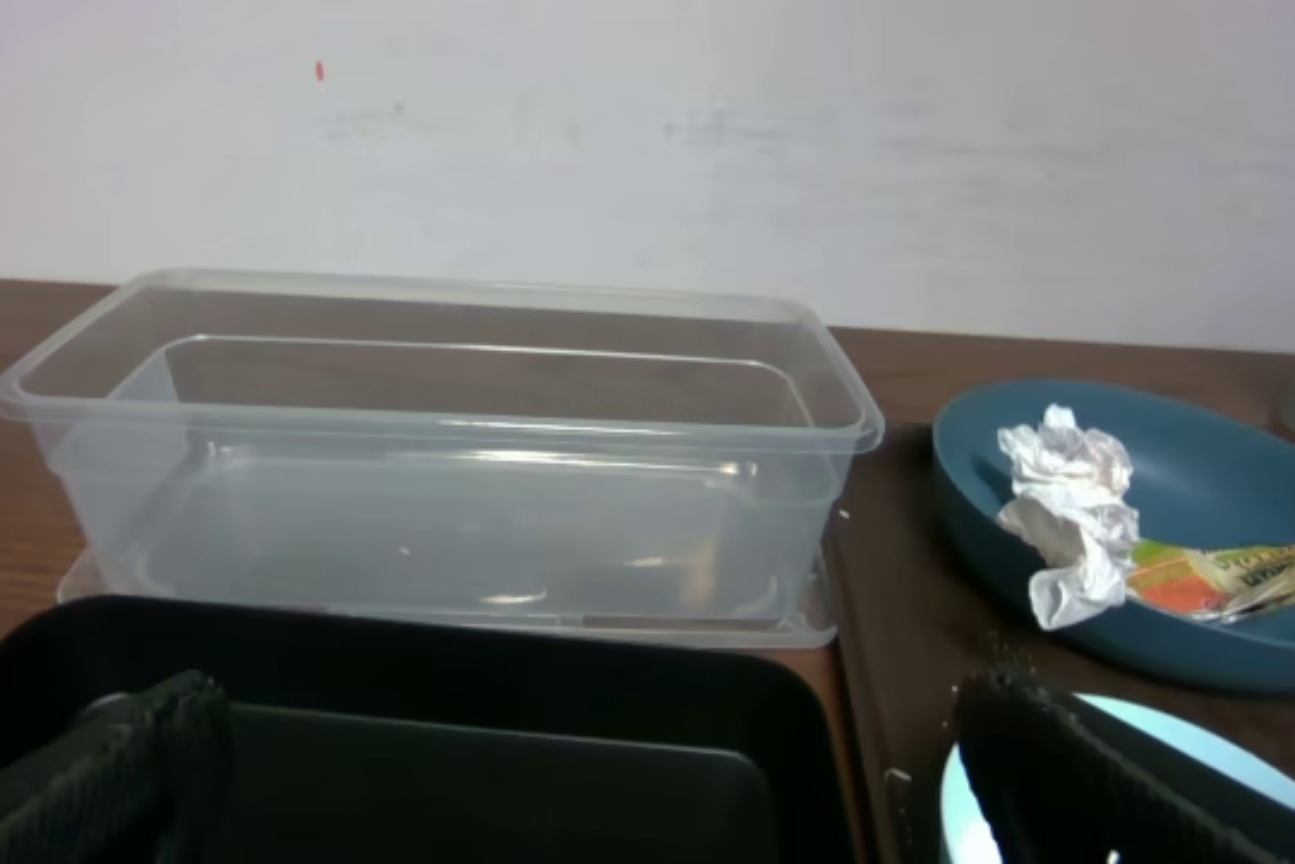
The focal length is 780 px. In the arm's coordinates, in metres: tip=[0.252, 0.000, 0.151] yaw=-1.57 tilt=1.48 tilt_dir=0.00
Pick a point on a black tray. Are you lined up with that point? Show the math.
Black tray: at (476, 745)
Where the gripper would land if lowered straight down: below the picture
Offset right in the picture ≈ -0.028 m
Offset up in the picture ≈ 0.116 m
Picture right, in the arm's axes = (cos(yaw), sin(yaw)) = (cos(-1.57), sin(-1.57)) = (0.001, -1.000)
Picture up, in the arm's axes = (-sin(yaw), cos(yaw)) = (1.000, 0.001)
Move = offset right · picture right + offset up · picture up = -0.028 · (0.001, -1.000) + 0.116 · (1.000, 0.001) = (0.116, 0.028) m
Target = tip + move = (0.252, 0.000) + (0.116, 0.028) = (0.368, 0.028) m
Distance to move = √(0.116² + 0.028²) = 0.119 m
Lined up (within 0.02 m)? 0.119 ≥ 0.02, so no
